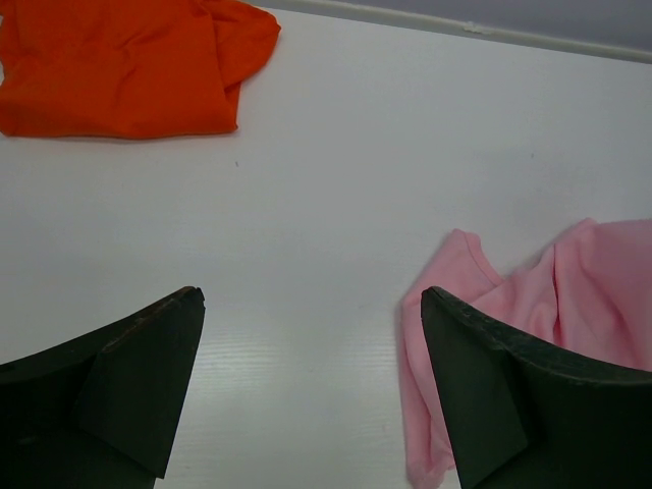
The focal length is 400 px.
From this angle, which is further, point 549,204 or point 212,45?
point 549,204

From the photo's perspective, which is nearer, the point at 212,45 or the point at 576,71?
the point at 212,45

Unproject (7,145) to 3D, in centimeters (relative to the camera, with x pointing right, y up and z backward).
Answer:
(-32.2, 10.5, -39.5)

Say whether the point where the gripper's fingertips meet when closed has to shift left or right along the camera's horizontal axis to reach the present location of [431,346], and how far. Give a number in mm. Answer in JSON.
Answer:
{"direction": "right", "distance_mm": 42}

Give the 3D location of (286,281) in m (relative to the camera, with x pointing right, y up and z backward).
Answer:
(-0.041, -0.031, -0.391)

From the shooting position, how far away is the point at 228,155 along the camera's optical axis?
43.0 cm

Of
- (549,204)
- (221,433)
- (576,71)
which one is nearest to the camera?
(221,433)

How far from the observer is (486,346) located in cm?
9.0

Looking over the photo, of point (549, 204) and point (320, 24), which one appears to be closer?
point (549, 204)

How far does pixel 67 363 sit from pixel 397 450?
33.5cm

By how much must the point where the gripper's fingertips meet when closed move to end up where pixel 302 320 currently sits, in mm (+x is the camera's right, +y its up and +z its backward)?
(-20, -50, -230)

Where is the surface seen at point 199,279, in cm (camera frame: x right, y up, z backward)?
(-12.3, -2.8, -37.8)

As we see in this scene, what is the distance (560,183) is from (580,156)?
59 millimetres

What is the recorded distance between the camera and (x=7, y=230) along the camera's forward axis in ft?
1.200

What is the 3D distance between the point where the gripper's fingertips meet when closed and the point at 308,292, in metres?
0.243

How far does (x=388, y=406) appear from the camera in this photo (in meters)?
0.364

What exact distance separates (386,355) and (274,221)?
17.4cm

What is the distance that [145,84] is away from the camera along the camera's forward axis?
1.359 ft

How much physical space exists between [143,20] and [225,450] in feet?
1.488

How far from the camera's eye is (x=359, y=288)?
0.400 meters

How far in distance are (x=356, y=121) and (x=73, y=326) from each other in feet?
1.183

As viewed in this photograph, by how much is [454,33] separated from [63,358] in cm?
63.4

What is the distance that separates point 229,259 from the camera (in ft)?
1.279

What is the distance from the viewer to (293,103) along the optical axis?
1.539 feet

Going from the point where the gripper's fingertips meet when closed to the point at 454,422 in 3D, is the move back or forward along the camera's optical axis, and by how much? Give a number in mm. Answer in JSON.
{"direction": "back", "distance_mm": 35}

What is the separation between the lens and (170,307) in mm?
120

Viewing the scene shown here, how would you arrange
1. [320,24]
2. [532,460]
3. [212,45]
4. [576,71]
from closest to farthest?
[532,460] < [212,45] < [320,24] < [576,71]
